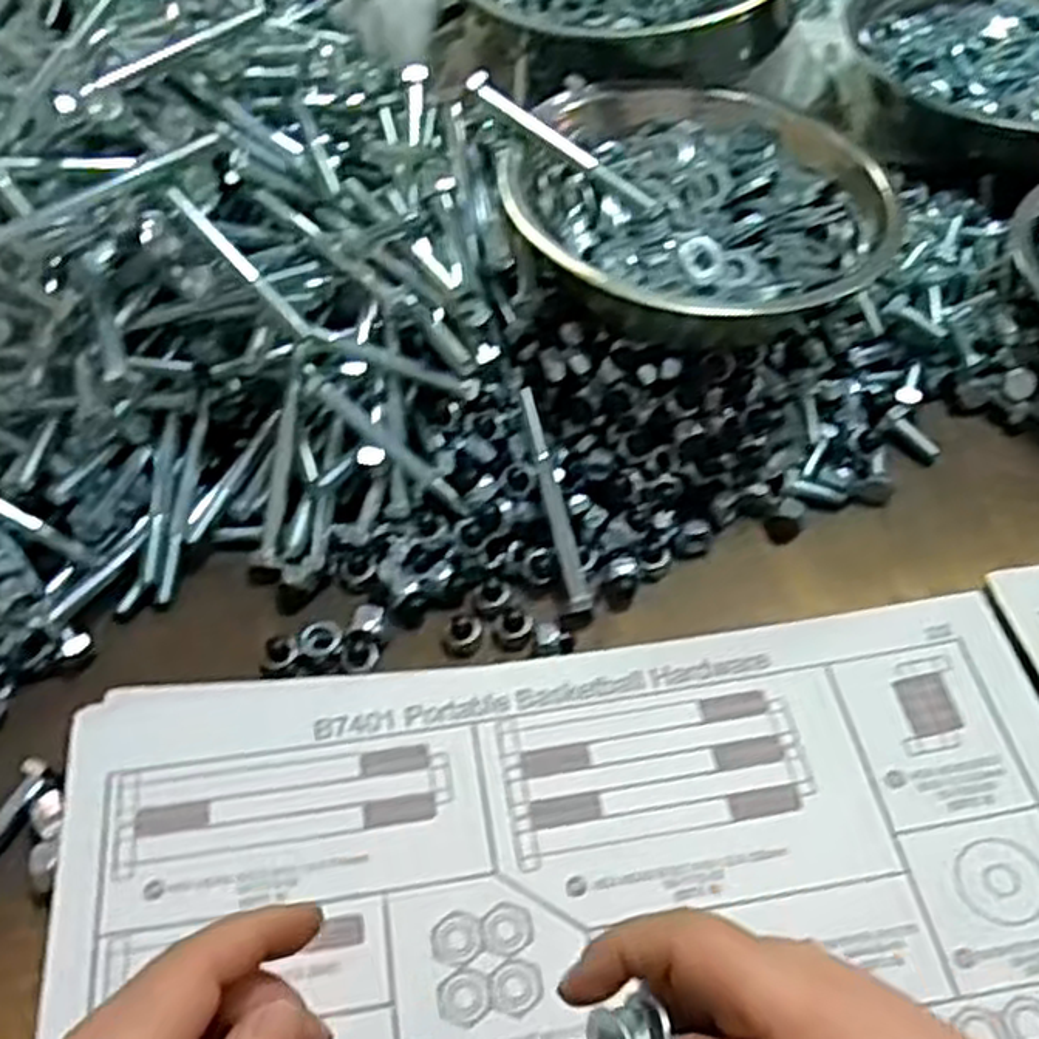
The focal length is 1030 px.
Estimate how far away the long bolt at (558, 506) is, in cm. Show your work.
Endpoints: (530, 389), (581, 621)
Physical span ≈ 10.9 cm
Apparent span = √((581 − 530)² + (621 − 389)²) = 238 px
Distance from the camera = focal length × physical span / apparent span = 1030 × 10.9 / 238 = 47.2 cm
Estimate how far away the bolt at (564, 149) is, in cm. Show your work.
Endpoints: (470, 79), (650, 213)
Physical span ≈ 10.7 cm
Apparent span = √((650 − 470)² + (213 − 79)²) = 224 px
Distance from the camera = focal length × physical span / apparent span = 1030 × 10.7 / 224 = 49.2 cm
